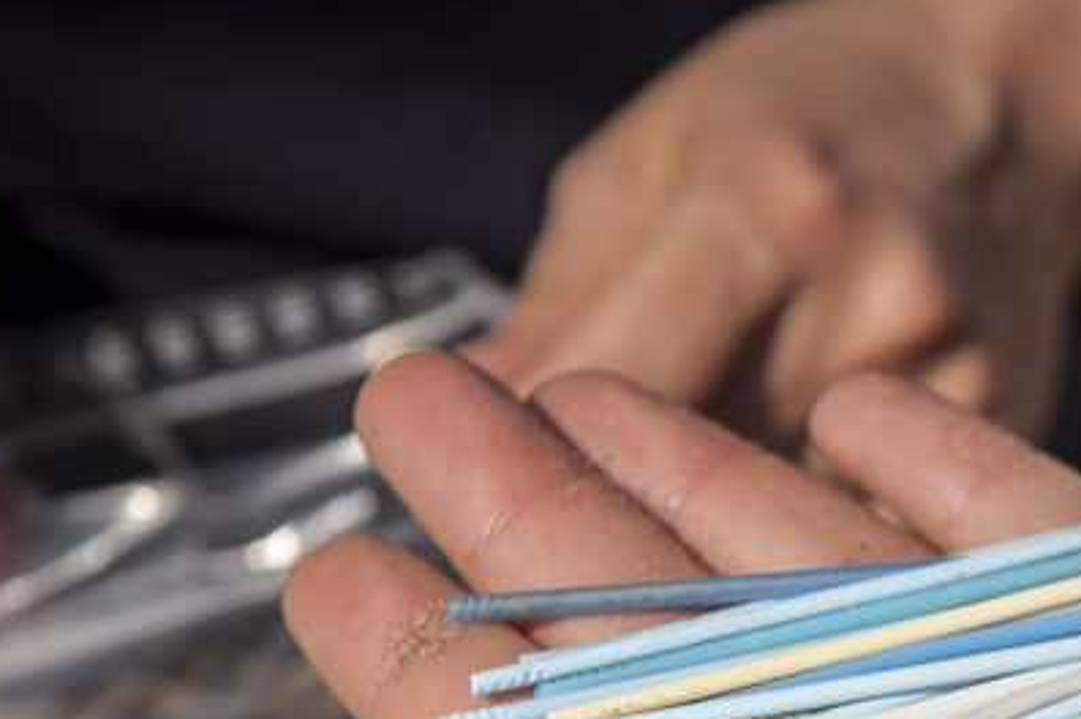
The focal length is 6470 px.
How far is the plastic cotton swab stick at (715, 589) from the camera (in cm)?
62.7
